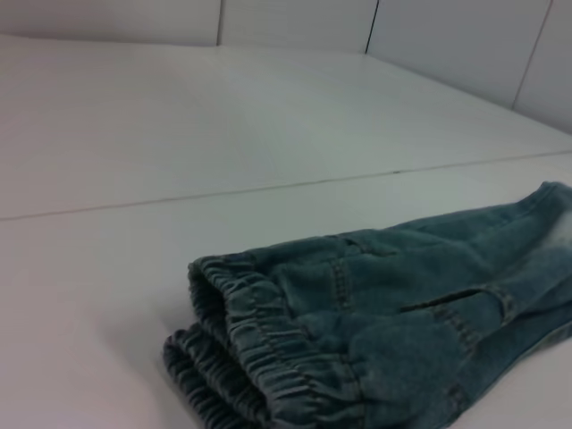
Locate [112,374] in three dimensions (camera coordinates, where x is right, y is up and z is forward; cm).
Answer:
(-8.4, -7.9, 27.6)

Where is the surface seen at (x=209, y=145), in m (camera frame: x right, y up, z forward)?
(-0.076, 0.077, 0.584)

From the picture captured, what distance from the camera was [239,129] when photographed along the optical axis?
64.6 cm

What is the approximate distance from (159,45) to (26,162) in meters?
0.570

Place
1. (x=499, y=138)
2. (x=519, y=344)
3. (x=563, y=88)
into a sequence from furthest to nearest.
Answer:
(x=563, y=88) > (x=499, y=138) > (x=519, y=344)

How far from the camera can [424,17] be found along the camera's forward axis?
1.158m

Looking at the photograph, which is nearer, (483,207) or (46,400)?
(46,400)

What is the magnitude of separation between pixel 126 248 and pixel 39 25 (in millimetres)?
649

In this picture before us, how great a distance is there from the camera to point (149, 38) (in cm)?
97.5

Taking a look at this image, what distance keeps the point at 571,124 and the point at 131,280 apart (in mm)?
882

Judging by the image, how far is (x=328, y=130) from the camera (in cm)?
69.8

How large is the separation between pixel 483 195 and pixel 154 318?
40.2 centimetres

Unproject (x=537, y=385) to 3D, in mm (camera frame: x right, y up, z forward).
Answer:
(151, -99, 322)

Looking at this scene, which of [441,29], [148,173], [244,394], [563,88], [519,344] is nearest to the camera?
[244,394]

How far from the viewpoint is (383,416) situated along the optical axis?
0.253 meters

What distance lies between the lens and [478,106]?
37.82 inches

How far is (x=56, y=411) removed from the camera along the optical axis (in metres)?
0.252

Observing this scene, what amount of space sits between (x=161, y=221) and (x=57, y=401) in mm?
184

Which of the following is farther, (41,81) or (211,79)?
(211,79)

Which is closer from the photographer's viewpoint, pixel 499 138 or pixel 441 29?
pixel 499 138

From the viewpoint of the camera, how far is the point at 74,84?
693 mm

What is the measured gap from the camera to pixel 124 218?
0.415 meters

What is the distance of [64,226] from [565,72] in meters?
0.892
